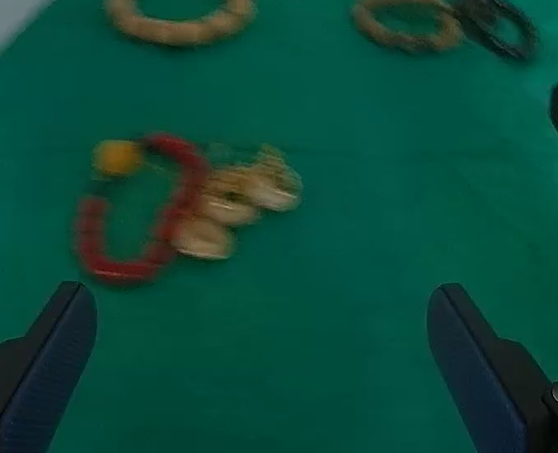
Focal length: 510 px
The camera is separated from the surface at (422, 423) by 0.204 m.
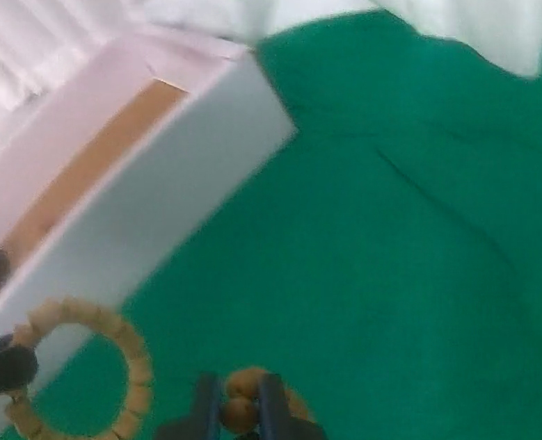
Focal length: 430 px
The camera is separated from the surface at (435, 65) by 0.381 m.
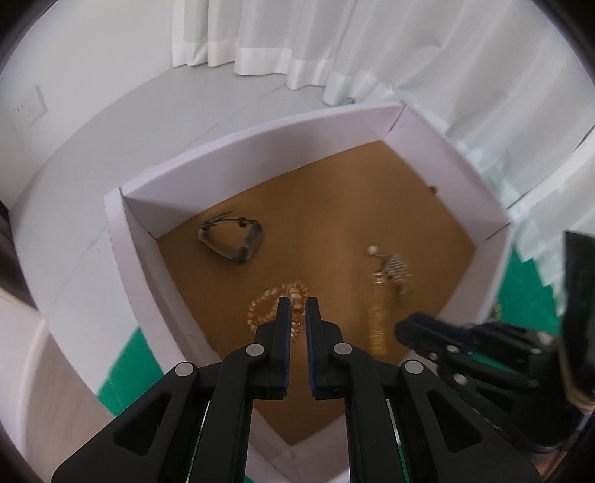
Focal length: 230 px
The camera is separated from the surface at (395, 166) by 0.384 m.
